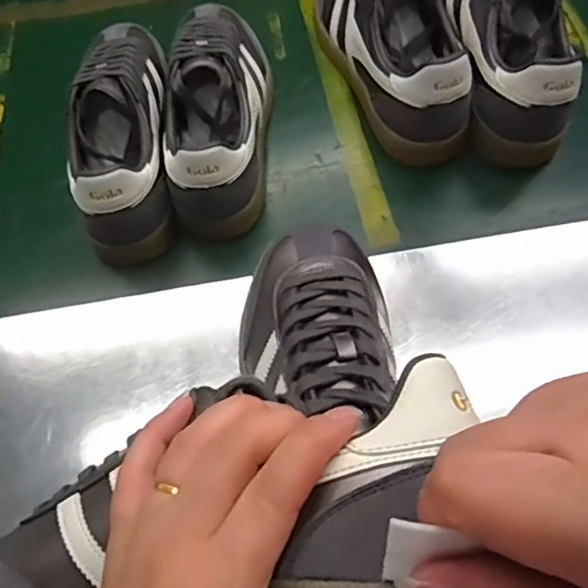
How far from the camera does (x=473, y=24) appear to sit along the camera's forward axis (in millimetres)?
493

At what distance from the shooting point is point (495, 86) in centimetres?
45.7

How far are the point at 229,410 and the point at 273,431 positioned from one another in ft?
0.07

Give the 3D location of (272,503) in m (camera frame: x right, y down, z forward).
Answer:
(-0.007, 0.066, 0.191)

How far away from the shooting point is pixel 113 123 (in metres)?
0.46

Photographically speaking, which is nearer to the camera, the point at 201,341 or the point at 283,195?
the point at 201,341

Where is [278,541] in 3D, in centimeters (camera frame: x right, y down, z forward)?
(-0.5, 7.8, 19.0)

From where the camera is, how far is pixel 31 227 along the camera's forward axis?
0.51m

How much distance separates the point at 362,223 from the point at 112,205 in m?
0.20

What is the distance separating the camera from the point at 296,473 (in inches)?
7.64

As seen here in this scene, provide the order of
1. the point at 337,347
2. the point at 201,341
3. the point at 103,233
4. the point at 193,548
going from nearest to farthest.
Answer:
the point at 193,548
the point at 337,347
the point at 201,341
the point at 103,233

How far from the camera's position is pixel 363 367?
0.998 ft

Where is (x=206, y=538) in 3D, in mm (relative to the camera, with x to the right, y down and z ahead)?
(-28, 78, 192)

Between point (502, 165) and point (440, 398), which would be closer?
point (440, 398)

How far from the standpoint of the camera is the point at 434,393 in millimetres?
211

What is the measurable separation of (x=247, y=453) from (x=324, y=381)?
0.10 metres

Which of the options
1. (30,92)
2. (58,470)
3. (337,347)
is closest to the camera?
(337,347)

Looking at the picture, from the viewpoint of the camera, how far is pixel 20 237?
0.50 metres

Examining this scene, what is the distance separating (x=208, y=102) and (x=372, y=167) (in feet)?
0.49

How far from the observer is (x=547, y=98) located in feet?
1.41

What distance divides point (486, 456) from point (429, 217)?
1.200 ft

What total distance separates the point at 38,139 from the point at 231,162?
235 millimetres
